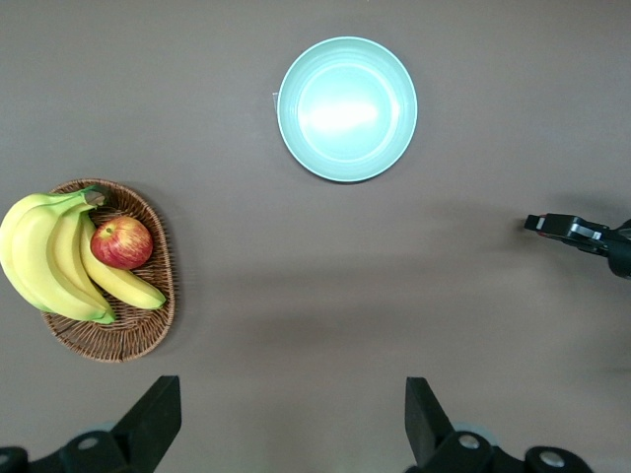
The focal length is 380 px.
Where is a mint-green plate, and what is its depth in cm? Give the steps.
Position in the image: (347, 107)
Opposite edges: (347, 36), (347, 181)
Apparent size = 181 - 36 = 145 px
Real size ≈ 19.8 cm
Depth = focal length × real size / apparent size = 380 × 19.8 / 145 = 51.9 cm
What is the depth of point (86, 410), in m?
0.62
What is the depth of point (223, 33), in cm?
54.0
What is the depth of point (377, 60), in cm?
53.4
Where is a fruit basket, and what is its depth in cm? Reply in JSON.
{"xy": [136, 330], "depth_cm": 59.1}
